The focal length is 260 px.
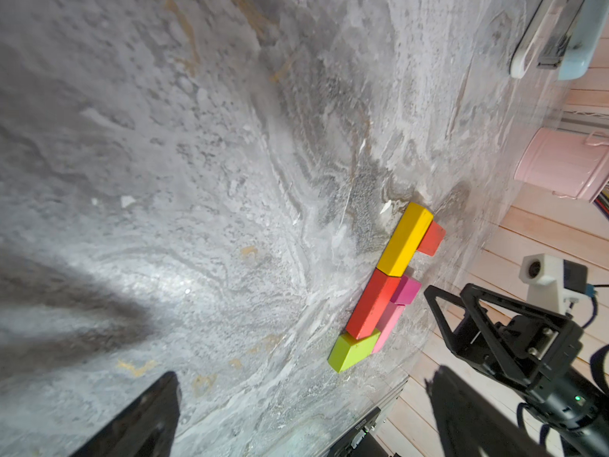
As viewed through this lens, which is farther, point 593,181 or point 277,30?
point 593,181

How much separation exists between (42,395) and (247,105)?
111 millimetres

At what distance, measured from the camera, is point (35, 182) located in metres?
0.062

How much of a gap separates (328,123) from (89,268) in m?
0.101

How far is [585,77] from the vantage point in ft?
1.615

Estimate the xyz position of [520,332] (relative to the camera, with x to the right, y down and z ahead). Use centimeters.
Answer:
(19.3, 8.7, 22.5)

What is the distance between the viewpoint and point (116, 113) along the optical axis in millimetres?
66

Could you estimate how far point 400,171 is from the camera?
179mm

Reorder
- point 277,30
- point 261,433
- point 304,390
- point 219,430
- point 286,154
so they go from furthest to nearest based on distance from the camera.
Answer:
point 304,390 → point 261,433 → point 219,430 → point 286,154 → point 277,30

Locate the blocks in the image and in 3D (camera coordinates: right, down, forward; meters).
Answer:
(382, 284), at (0.066, 0.045, 0.216)

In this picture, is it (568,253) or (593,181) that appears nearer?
(593,181)

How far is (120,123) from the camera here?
0.222 feet

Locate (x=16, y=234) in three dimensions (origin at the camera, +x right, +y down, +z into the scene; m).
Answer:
(-0.071, 0.001, 0.063)

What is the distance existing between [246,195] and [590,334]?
81.9cm

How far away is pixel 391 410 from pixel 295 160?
88.4 cm

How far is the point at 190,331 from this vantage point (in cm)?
11.2

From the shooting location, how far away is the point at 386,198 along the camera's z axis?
181 millimetres

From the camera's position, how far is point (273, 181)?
0.358ft
